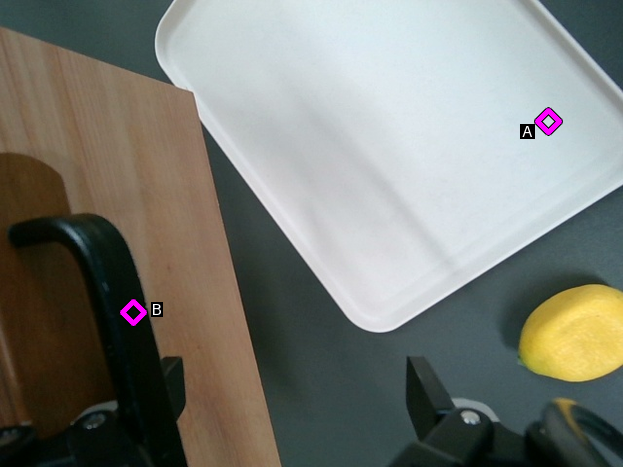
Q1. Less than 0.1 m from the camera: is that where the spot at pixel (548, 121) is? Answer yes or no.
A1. no

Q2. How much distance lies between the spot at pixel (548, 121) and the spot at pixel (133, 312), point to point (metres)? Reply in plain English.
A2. My estimate is 0.30 m.

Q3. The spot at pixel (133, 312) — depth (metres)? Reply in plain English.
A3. 0.10 m.

